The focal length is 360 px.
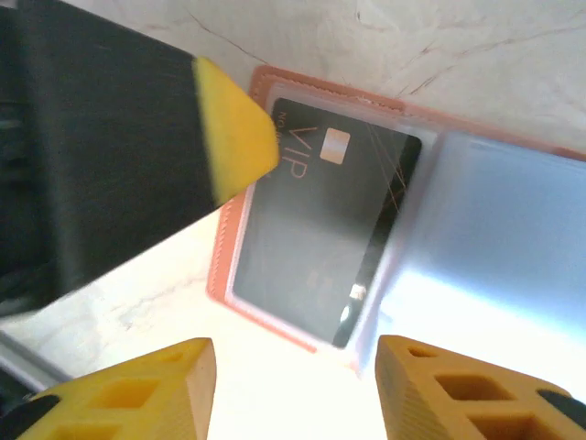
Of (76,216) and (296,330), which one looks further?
(296,330)

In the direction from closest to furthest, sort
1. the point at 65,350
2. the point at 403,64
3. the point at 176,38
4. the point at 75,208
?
the point at 75,208, the point at 403,64, the point at 176,38, the point at 65,350

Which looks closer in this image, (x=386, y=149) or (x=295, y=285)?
(x=386, y=149)

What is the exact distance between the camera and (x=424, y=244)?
0.126 metres

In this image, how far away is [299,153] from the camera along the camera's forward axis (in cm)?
13.7

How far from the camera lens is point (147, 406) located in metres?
0.061

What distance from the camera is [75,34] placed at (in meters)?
0.070

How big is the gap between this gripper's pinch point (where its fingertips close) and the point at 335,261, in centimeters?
5.5

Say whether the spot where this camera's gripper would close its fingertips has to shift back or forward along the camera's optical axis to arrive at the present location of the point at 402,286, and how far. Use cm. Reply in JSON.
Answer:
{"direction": "forward", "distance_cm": 4.0}

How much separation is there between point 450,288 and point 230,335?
0.342 feet

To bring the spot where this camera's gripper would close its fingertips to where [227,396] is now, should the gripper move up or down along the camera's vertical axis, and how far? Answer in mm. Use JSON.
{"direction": "down", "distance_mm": 57}

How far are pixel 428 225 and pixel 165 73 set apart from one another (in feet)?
0.309

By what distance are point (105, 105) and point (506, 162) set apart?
0.111 meters

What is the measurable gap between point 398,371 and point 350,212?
0.069 metres

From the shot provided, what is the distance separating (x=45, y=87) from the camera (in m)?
0.068

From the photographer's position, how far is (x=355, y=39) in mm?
120

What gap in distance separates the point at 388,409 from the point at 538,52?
4.08 inches

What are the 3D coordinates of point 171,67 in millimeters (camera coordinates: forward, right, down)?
(79, -26, -34)

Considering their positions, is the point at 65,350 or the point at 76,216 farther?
the point at 65,350

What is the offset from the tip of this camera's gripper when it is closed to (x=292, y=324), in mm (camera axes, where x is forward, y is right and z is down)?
(66, 0, 11)

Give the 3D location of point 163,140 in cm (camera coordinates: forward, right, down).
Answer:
(7.8, -2.7, -1.8)

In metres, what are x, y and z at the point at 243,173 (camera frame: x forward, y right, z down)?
(0.092, -0.012, -0.012)

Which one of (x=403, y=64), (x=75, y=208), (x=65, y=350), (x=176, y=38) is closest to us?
(x=75, y=208)

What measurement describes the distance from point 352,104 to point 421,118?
0.94 inches

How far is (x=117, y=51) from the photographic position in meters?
0.074

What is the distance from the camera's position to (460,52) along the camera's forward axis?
108 mm

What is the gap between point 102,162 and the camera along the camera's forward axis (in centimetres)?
7.2
